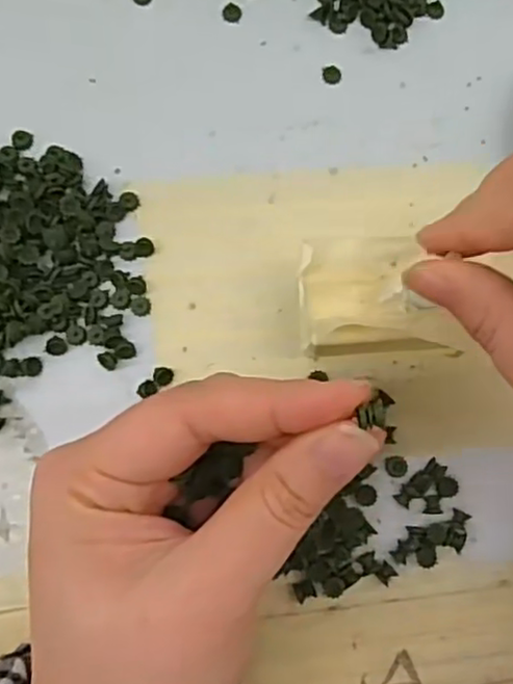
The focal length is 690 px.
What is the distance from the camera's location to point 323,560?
238 millimetres

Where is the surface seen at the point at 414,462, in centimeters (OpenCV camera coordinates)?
(5.8, 4.4, 24.4)

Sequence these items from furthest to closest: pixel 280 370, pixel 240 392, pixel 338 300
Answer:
pixel 280 370, pixel 338 300, pixel 240 392

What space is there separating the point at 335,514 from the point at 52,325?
12.0 centimetres

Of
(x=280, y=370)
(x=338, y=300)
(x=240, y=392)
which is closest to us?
(x=240, y=392)

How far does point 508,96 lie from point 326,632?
0.215 meters

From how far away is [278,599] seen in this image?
0.796ft

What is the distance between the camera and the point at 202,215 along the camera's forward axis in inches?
10.35

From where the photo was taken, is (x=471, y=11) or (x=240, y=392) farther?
(x=471, y=11)

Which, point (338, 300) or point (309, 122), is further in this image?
point (309, 122)

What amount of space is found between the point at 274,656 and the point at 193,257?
145 millimetres

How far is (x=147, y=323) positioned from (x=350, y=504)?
0.098m

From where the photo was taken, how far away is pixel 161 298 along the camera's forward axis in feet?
0.849

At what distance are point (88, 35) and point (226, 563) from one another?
20.7cm

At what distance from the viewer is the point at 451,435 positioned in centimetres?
24.6

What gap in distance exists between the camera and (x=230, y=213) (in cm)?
26.2

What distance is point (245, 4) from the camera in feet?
0.898

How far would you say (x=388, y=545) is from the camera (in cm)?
24.1

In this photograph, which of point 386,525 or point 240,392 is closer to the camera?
point 240,392

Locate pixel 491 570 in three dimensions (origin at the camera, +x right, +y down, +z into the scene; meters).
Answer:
(0.086, 0.083, 0.239)

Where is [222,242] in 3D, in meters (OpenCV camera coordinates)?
(-0.011, -0.036, 0.260)

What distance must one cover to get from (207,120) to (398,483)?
0.154m

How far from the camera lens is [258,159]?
0.871 feet
